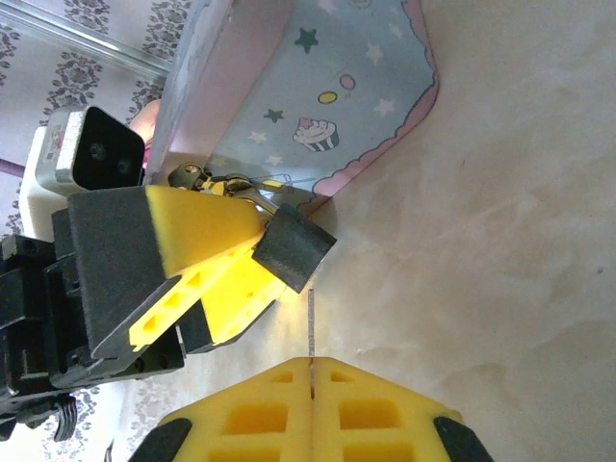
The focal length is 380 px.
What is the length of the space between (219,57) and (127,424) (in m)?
0.603

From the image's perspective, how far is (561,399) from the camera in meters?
0.077

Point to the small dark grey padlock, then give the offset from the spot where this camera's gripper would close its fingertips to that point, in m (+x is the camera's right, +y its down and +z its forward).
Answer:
(295, 248), offset (-0.007, -0.029, 0.051)

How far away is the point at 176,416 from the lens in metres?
0.065

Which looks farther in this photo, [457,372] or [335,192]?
[335,192]

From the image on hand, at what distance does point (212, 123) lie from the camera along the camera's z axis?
13.4 cm

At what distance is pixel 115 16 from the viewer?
2.170ft

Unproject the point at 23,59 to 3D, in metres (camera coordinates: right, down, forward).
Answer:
(-0.519, -0.311, 0.676)

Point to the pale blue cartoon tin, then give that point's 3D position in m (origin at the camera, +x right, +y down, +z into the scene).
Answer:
(318, 87), at (0.003, -0.047, 0.123)

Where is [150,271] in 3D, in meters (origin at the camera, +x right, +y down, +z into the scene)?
(-0.051, 0.013, 0.120)

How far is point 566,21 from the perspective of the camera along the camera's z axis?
95mm

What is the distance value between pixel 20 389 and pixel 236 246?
0.280 feet

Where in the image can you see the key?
(312, 322)

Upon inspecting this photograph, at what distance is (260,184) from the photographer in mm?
163

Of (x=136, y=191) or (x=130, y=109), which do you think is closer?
(x=136, y=191)

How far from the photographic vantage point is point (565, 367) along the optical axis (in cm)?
7.8

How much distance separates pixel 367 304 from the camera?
13.8 centimetres

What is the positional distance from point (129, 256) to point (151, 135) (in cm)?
51.9

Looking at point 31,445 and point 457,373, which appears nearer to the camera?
point 457,373

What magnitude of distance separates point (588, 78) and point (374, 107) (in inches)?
2.40
